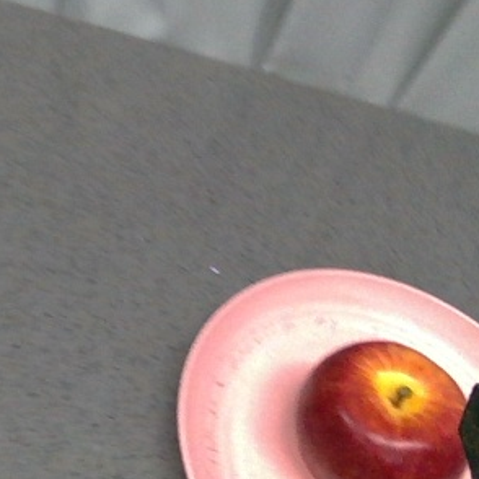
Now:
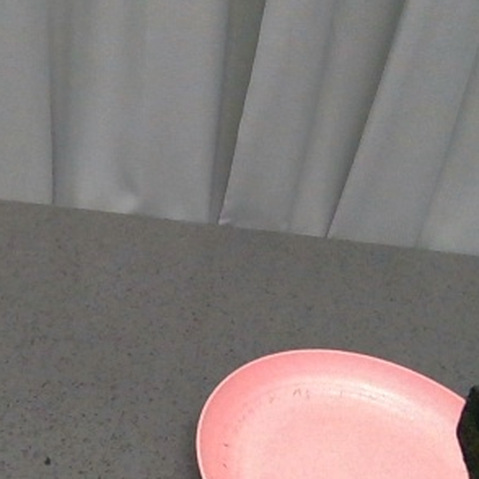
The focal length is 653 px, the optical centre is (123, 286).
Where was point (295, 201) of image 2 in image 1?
[364, 55]
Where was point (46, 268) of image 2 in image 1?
[34, 100]
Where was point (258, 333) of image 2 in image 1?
[285, 229]
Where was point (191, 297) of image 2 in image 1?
[209, 167]
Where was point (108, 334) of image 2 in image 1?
[97, 205]
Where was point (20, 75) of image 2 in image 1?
out of view
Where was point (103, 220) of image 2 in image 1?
[117, 44]
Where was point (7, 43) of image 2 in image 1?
out of view
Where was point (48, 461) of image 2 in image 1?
out of view
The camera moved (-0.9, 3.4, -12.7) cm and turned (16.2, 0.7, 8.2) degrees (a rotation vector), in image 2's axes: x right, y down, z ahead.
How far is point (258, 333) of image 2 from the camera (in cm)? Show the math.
In image 1: (285, 229)
Lens distortion: small
Corrected for the turn = (285, 229) rotated by (-16.2, -0.7, -8.2) degrees = (282, 392)
Disparity in y = 392 - 333 = 59 px
Pixels from centre = 392 - 286 = 106 px
Depth = (focal length · move down - pixels from centre · move ahead) / disparity = (653 · 3.4 - 106 · (-12.7)) / 59 = (2220.2 - (-1346.2)) / 59 = 3566.4 / 59 = 60.4 cm
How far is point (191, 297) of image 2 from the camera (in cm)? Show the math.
In image 1: (209, 167)
Lens distortion: small
Corrected for the turn = (209, 167) rotated by (-16.2, -0.7, -8.2) degrees = (195, 342)
Disparity in y = 342 - 297 = 45 px
Pixels from centre = 342 - 286 = 56 px
Depth = (focal length · move down - pixels from centre · move ahead) / disparity = (653 · 3.4 - 56 · (-12.7)) / 45 = (2220.2 - (-711.2)) / 45 = 2931.4 / 45 = 65.1 cm
